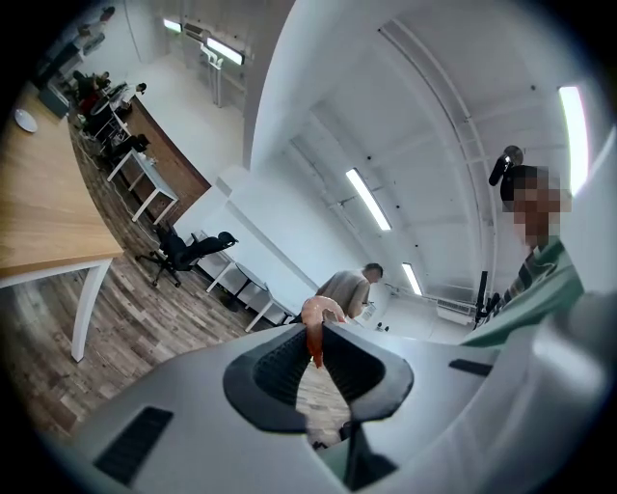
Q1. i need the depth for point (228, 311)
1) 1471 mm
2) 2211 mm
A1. 2

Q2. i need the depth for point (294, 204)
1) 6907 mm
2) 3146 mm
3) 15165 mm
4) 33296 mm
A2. 2

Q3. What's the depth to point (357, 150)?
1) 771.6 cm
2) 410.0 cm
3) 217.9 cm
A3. 3

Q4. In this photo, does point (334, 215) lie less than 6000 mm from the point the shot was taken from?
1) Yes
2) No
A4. 1

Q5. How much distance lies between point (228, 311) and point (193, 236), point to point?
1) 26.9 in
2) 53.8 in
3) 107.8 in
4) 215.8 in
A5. 2

